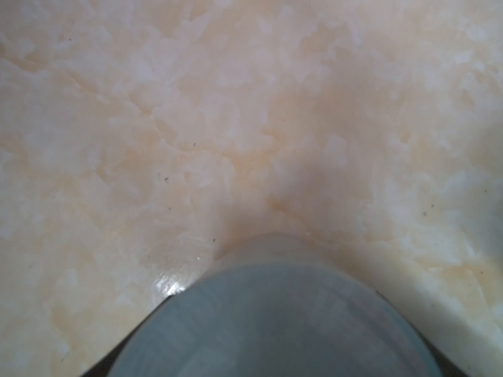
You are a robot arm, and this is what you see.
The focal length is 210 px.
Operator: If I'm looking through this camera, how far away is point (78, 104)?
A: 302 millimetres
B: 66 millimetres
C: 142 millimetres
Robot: C
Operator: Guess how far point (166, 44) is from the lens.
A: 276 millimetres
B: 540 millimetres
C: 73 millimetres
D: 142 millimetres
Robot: D
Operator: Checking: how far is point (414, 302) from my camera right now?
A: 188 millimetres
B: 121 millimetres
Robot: B
